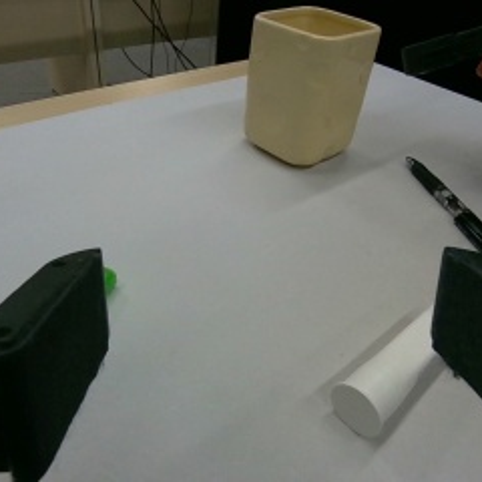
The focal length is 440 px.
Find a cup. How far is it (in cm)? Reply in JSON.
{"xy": [310, 85], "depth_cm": 34.1}
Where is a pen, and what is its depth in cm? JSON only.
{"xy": [458, 211], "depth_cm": 34.2}
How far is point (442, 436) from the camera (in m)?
0.207
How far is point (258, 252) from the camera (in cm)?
30.0
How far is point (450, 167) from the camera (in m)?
0.415
